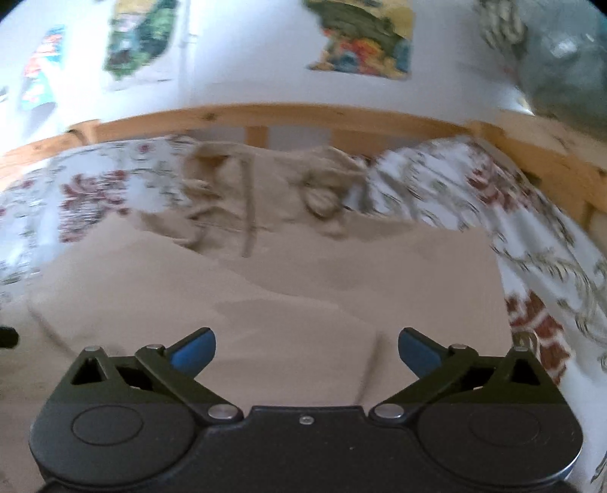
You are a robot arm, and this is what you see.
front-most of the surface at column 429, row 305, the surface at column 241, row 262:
The surface at column 429, row 305
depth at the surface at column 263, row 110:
53.5 cm
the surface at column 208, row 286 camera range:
29.0 cm
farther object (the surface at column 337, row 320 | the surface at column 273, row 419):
The surface at column 337, row 320
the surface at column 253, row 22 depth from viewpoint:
47.7 cm
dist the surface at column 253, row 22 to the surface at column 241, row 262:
58.7 cm
